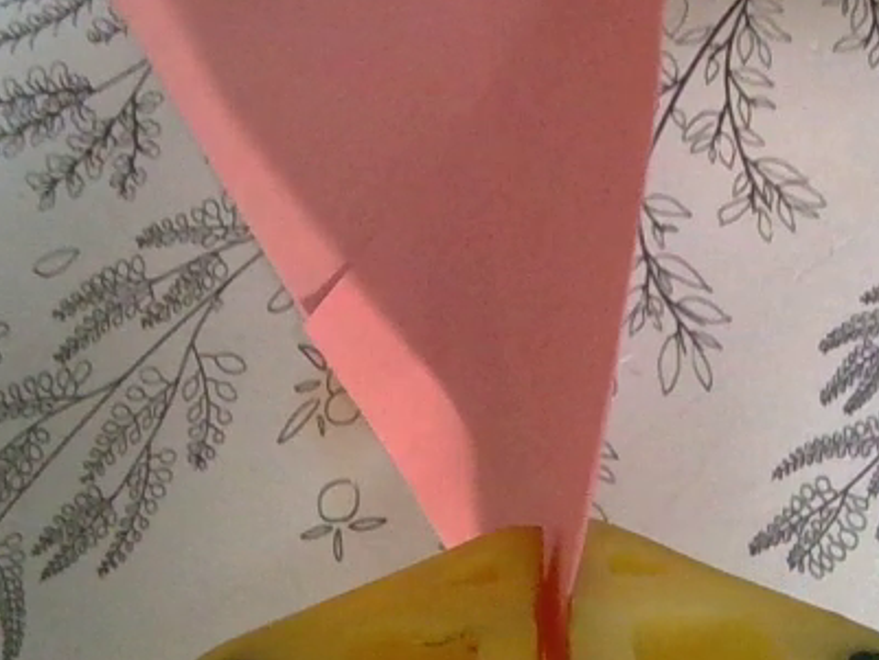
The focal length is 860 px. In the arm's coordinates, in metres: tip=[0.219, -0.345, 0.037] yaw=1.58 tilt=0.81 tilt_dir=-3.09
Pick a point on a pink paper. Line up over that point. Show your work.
Pink paper: pixel (402, 42)
Where the gripper would land: (561, 567)
Error right in the picture ≈ -0.022 m
Error up in the picture ≈ 0.078 m
Picture right, in the arm's axes = (cos(yaw), sin(yaw)) = (cos(1.58), sin(1.58)) = (-0.009, 1.000)
Picture up, in the arm's axes = (-sin(yaw), cos(yaw)) = (-1.000, -0.009)
Move = error right × picture right + error up × picture up = -0.022 × (-0.009, 1.000) + 0.078 × (-1.000, -0.009) = (-0.078, -0.023) m
Goal = tip + move = (0.219, -0.345) + (-0.078, -0.023) = (0.141, -0.368) m
Distance to move = √((-0.078)² + (-0.023)²) = 0.081 m
Lined up already (within 0.02 m)? 0.081 ≥ 0.02, so no
